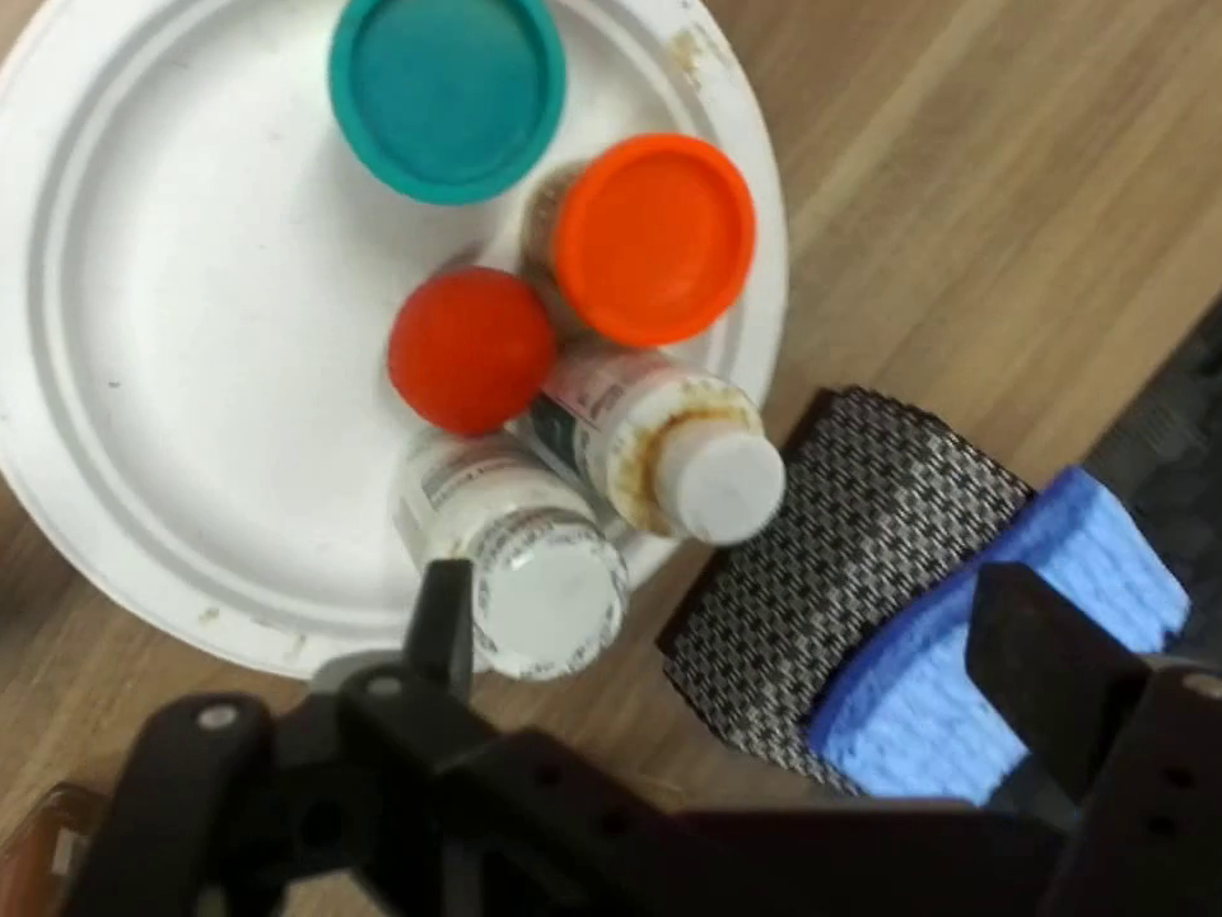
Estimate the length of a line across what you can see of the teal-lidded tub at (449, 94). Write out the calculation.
True size ≈ 4.9 cm
Opposite edges: (331, 103), (563, 103)
Size in pixels = 563 - 331 = 232 px
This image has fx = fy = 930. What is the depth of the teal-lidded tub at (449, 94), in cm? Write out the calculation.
Distance = focal length * true size / size in pixels = 930 * 4.9 / 232 = 19.6 cm
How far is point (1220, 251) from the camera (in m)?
0.36
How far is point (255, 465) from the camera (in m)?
0.26
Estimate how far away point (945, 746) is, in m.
0.27
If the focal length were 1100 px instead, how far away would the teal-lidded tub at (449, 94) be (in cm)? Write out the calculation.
Distance = focal length * true size / size in pixels = 1100 * 4.9 / 232 = 23.2 cm
